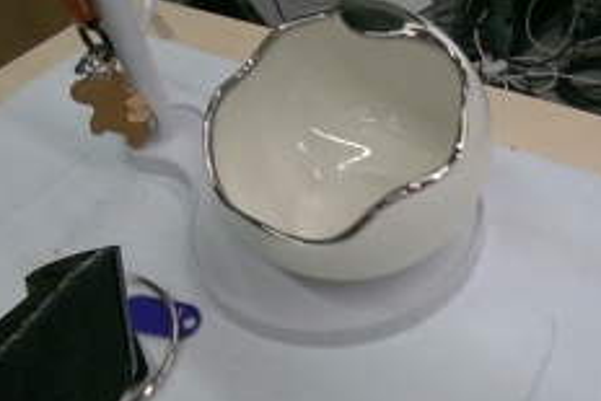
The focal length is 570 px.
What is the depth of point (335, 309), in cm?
27.7
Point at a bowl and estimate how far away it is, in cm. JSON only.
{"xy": [348, 120], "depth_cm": 30.9}
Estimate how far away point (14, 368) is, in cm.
6.3
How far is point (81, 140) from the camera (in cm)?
41.5
